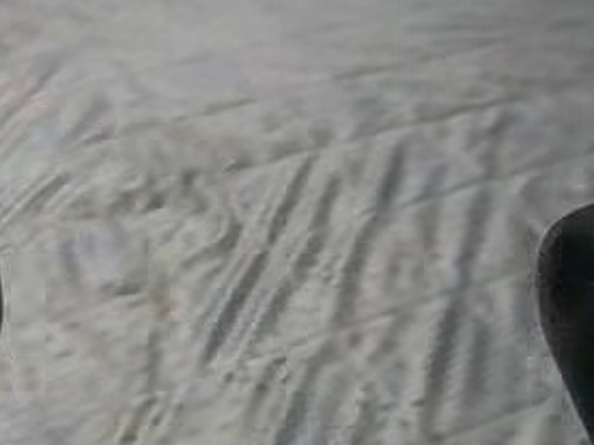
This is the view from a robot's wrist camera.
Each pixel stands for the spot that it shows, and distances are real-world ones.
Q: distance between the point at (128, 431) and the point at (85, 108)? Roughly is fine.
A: 0.36 meters
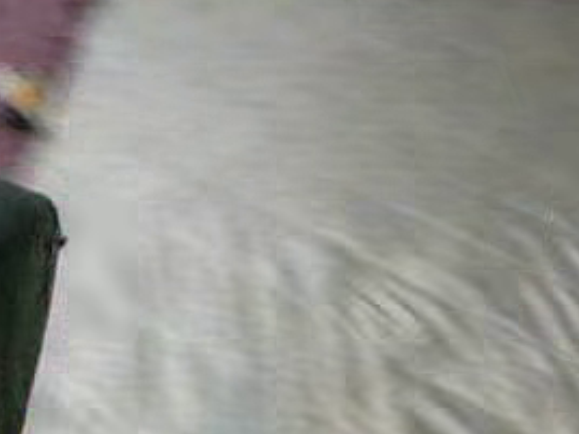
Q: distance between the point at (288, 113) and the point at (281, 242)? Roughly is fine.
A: 0.25 meters
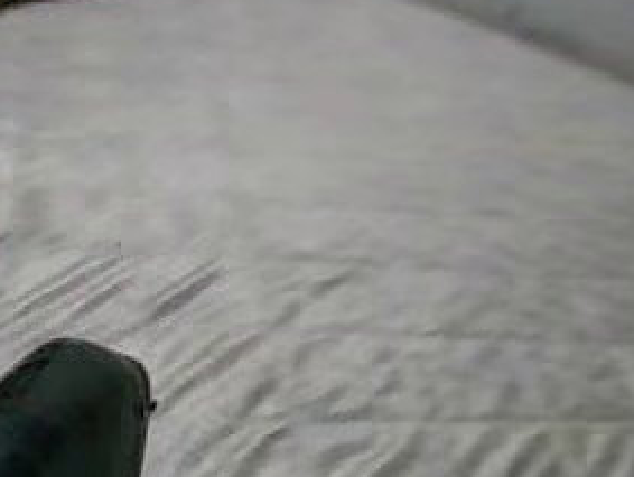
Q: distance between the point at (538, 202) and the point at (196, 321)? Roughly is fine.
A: 0.40 meters
